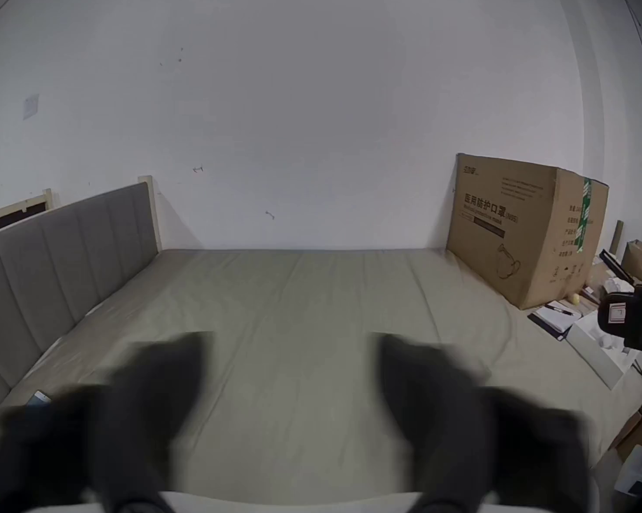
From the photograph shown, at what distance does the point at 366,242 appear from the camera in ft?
3.878

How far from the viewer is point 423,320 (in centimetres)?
68.7

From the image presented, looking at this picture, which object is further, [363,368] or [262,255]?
[262,255]

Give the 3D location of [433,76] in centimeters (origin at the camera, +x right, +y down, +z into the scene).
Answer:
(55.6, -80.9, 87.5)

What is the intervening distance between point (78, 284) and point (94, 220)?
0.227m

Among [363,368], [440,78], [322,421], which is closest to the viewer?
[322,421]

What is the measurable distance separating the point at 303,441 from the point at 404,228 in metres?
1.029

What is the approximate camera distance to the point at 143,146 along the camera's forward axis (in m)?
0.890

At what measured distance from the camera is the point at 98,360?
408 mm

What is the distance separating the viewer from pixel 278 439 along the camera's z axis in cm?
35.8

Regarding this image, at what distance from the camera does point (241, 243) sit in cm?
113.4

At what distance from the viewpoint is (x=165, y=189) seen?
989 mm

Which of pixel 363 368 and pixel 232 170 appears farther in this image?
pixel 232 170

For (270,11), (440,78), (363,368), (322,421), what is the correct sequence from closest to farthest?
(322,421), (363,368), (270,11), (440,78)

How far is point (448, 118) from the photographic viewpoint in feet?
3.168

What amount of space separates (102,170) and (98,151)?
112mm

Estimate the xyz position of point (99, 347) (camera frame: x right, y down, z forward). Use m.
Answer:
(-0.560, 0.265, 0.445)

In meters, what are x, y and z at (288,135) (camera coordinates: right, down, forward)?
(-0.132, -0.512, 0.957)

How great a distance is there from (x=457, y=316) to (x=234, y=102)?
1.174 m

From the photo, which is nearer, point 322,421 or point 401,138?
point 322,421

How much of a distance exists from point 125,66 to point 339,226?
54.15 inches

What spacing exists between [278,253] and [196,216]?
433 mm

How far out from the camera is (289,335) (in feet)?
2.037
